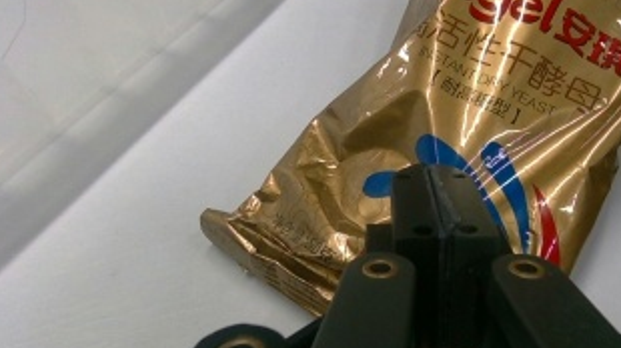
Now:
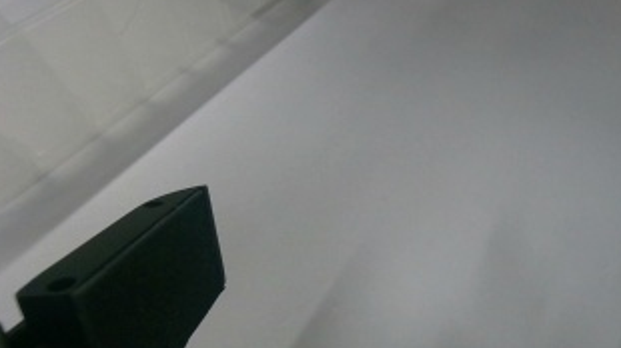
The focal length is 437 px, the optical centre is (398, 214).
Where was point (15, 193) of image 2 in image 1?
out of view
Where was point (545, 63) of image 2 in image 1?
hidden
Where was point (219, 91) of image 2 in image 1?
[157, 119]
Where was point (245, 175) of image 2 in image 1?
[196, 238]
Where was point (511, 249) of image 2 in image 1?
hidden
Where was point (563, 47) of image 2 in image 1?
hidden
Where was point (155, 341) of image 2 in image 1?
on the gripper
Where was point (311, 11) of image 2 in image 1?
[270, 6]
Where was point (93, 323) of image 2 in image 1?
on the gripper
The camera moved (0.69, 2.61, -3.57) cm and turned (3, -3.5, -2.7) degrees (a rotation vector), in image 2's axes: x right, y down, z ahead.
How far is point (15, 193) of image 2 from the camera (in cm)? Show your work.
Same point in image 1: out of view, so can't triangulate
Depth by eye ≈ 15.5 cm
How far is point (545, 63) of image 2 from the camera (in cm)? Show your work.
Same point in image 1: hidden, so can't triangulate
Depth by eye ≈ 20.5 cm
